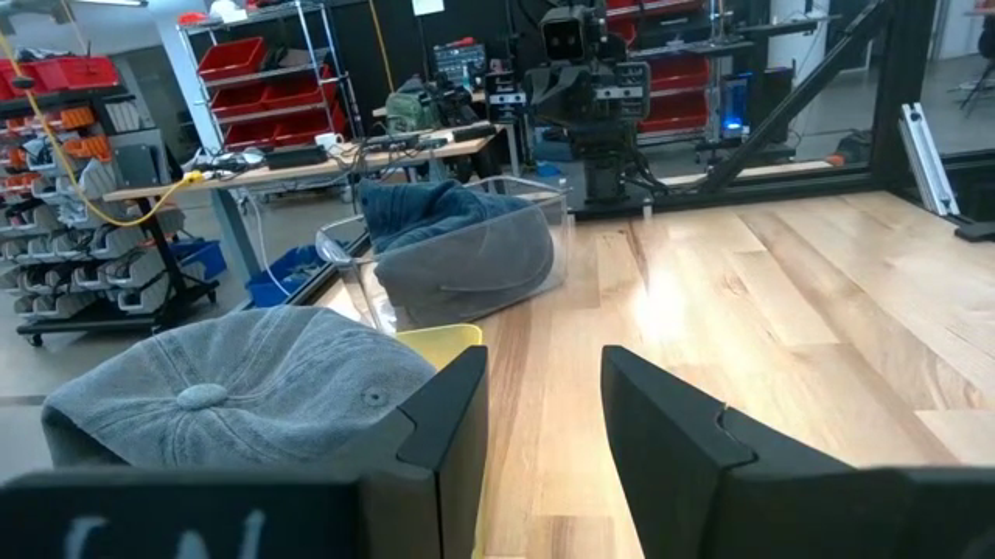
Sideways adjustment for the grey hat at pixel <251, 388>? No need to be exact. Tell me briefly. 117 millimetres left.
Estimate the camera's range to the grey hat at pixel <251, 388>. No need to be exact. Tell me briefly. I'd say 212 millimetres.
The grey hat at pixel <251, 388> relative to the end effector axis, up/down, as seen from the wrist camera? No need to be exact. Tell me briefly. The grey hat at pixel <251, 388> is 59 millimetres down.
